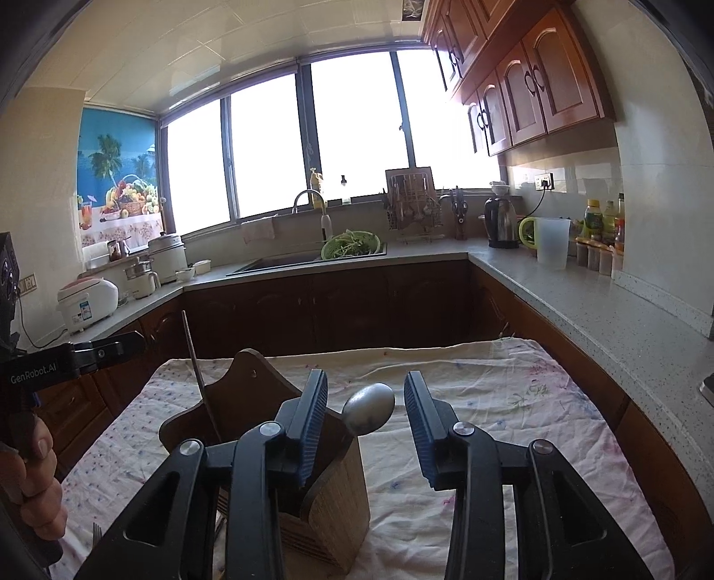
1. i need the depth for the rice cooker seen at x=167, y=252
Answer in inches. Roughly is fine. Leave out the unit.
55
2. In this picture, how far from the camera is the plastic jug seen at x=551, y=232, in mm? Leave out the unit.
694
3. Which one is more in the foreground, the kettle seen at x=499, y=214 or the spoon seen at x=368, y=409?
spoon
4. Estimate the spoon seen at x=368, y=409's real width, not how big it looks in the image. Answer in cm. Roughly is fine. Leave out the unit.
3
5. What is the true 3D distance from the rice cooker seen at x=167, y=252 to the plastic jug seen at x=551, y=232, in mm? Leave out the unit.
1966
